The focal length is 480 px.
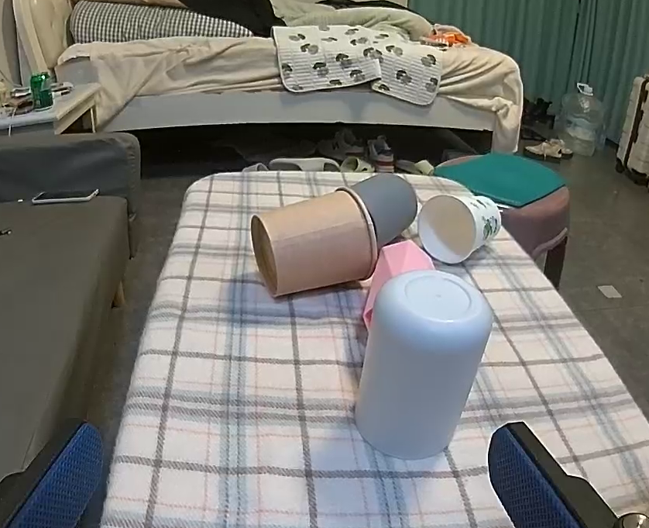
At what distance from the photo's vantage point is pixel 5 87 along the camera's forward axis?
1309 millimetres

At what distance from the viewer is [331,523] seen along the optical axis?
23.7 centimetres

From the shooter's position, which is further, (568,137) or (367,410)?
(568,137)

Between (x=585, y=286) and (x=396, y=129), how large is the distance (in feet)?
3.971

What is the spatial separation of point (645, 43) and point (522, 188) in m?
3.095

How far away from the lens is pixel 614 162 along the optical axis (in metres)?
2.811

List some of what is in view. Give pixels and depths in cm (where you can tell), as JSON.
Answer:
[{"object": "beige cup", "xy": [313, 243], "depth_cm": 38.7}, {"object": "white printed cup", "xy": [459, 228], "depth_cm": 47.3}, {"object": "plaid-covered table", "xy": [282, 456], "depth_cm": 27.5}, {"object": "pale blue-white cup", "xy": [419, 362], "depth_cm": 24.3}, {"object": "grey cup", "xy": [388, 206], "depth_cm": 47.3}, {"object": "pink faceted cup", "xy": [397, 262]}]

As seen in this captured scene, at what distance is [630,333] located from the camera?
1227mm

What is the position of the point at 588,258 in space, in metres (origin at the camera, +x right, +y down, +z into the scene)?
(0.999, -0.032, 1.603)

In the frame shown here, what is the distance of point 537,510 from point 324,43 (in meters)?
1.932

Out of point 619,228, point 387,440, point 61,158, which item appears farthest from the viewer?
point 619,228

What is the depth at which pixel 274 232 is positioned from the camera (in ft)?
1.249

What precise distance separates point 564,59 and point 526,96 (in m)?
0.528

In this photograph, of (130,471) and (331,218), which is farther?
(331,218)

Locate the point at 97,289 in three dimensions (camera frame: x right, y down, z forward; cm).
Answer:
(-41.5, 4.4, 80.7)

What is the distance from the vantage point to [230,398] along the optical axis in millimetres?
313

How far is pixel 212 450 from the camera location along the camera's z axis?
0.901 feet

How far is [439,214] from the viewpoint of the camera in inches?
19.21
